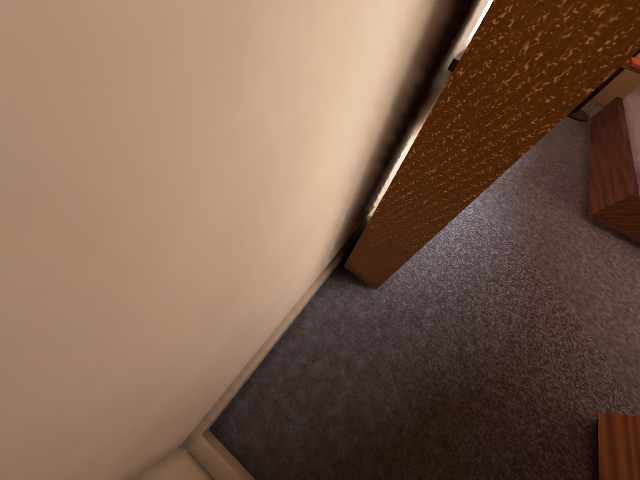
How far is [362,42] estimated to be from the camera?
232 millimetres

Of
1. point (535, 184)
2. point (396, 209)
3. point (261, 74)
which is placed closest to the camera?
point (261, 74)

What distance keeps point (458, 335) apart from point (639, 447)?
1.988 feet

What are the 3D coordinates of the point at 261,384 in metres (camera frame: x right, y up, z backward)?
(-0.226, -0.557, -0.874)

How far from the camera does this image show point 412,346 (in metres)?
1.027

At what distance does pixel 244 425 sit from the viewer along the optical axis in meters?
0.806

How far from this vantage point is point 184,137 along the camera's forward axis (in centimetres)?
13.6

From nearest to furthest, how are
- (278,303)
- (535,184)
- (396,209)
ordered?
(278,303)
(396,209)
(535,184)

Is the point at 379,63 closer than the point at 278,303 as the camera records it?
Yes

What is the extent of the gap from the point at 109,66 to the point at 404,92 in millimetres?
503

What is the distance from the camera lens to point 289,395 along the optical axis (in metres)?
0.869

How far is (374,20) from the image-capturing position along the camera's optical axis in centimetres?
22.7

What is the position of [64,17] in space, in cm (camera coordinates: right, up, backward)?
(-8.7, 7.6, -7.7)

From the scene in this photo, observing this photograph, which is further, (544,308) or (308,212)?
(544,308)

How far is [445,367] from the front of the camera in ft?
3.285

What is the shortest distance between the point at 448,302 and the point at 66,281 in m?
1.344

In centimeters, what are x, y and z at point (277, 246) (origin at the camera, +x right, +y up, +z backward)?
(-7.1, -1.1, -37.7)

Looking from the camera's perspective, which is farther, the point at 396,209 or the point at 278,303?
the point at 396,209

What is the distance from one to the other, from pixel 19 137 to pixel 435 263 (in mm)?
1424

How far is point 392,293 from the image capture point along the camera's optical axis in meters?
1.145

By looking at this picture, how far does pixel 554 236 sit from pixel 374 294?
1394 millimetres

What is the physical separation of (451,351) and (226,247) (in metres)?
1.174

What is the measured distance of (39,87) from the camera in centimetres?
8.1
